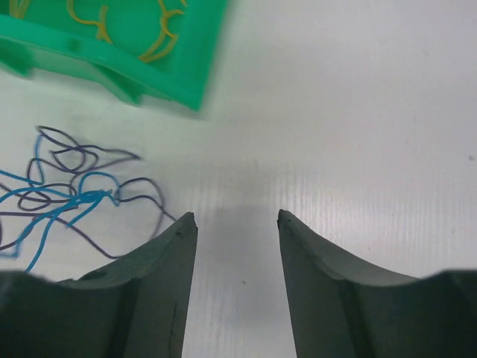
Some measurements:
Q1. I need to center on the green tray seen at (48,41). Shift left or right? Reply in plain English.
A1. I'd say left.

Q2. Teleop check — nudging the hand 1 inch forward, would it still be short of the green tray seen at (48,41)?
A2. Yes

